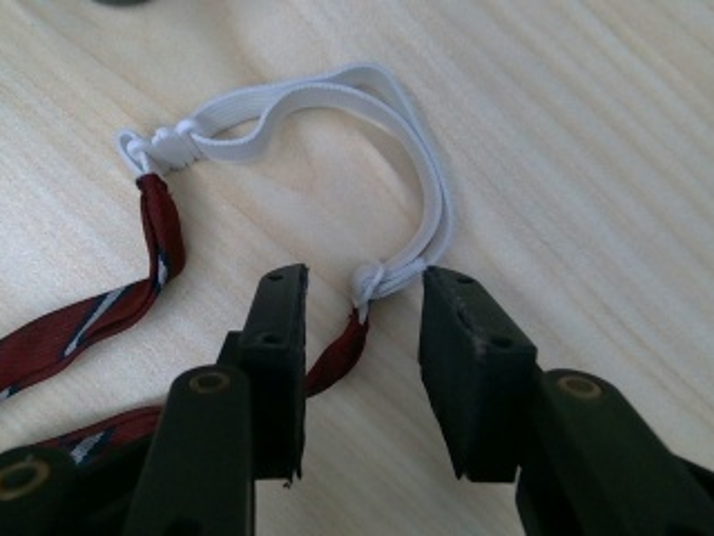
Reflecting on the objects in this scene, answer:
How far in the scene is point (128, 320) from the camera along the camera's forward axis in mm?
116

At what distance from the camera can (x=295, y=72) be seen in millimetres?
123

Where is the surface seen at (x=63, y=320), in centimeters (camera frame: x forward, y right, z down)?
(11.5, -7.3, 1.3)

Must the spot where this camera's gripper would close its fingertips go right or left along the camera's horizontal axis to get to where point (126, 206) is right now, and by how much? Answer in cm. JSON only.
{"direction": "left", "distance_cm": 5.9}

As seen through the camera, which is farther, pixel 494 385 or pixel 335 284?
pixel 335 284

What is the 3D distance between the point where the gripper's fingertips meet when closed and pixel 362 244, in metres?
0.02

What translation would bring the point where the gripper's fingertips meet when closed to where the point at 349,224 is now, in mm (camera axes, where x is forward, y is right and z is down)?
(13, -1, -18)

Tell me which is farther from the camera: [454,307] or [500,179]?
[500,179]

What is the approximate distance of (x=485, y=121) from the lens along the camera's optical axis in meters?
0.13

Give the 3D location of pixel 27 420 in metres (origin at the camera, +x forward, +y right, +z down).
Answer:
(0.121, -0.087, 0.041)

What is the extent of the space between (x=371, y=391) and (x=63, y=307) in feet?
0.27

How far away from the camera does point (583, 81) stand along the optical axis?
12.9 cm

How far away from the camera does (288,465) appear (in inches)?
2.85

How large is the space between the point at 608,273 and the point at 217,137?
0.351ft

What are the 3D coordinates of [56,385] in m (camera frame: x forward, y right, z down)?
(0.121, -0.079, 0.031)

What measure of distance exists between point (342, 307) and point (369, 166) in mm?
37

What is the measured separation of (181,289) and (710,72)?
0.481 feet

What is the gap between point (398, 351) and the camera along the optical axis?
0.420 feet

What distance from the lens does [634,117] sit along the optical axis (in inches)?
5.13

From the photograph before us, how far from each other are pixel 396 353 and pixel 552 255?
0.157 feet

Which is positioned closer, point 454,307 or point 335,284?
point 454,307

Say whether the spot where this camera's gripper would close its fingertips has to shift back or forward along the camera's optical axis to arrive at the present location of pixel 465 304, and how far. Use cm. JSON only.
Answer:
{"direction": "back", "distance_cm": 3.0}

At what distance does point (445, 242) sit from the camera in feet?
0.41

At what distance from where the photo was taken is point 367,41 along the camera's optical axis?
0.406ft

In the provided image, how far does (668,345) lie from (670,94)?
0.07 meters
